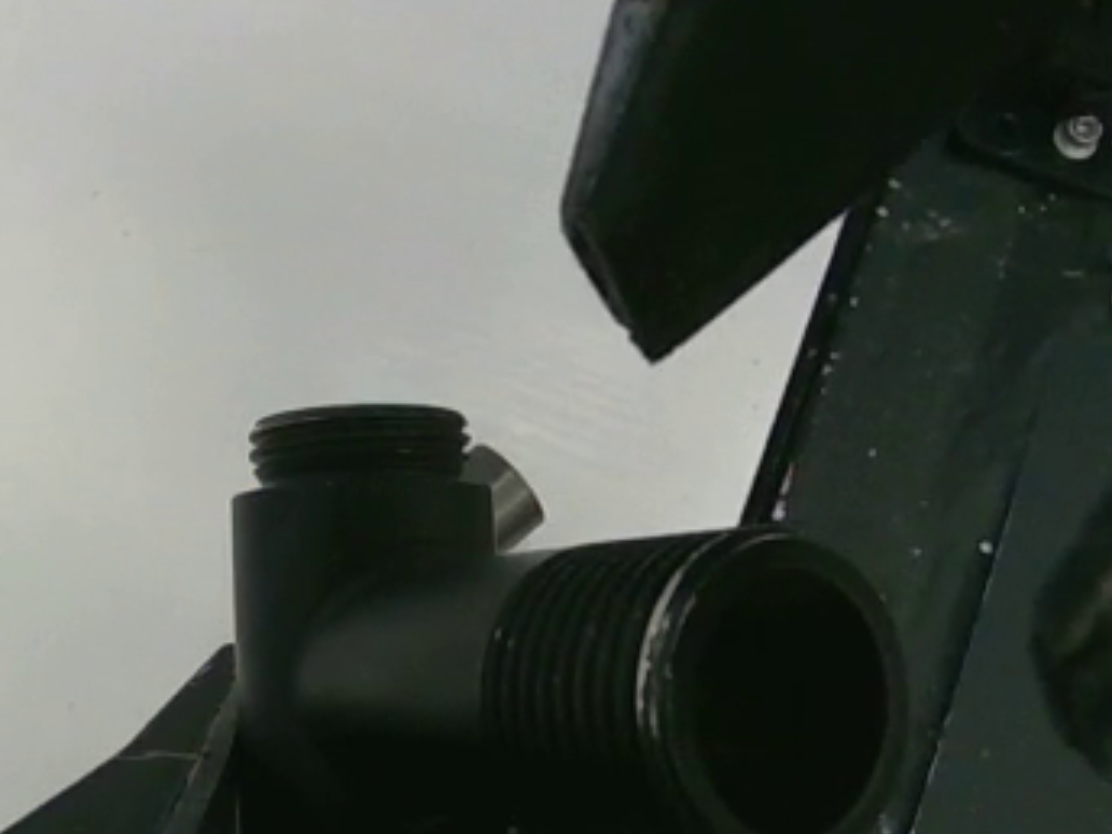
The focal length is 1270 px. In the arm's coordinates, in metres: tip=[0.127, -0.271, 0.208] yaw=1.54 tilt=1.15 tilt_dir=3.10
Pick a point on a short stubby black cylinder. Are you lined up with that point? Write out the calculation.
Short stubby black cylinder: at (680, 703)
Going straight down, the gripper lands at: (376, 691)
Error right in the picture ≈ 0.015 m
Error up in the picture ≈ -0.013 m
Picture right, in the arm's axes = (cos(yaw), sin(yaw)) = (cos(1.54), sin(1.54)) = (0.031, 1.000)
Picture up, in the arm's axes = (-sin(yaw), cos(yaw)) = (-1.000, 0.031)
Move = error right × picture right + error up × picture up = 0.015 × (0.031, 1.000) + (-0.013) × (-1.000, 0.031) = (0.013, 0.015) m
Goal = tip + move = (0.127, -0.271) + (0.013, 0.015) = (0.140, -0.256) m
Distance to move = √(0.013² + 0.015²) = 0.01985 m
Lined up (within 0.02 m)? 0.01985 < 0.02, so yes
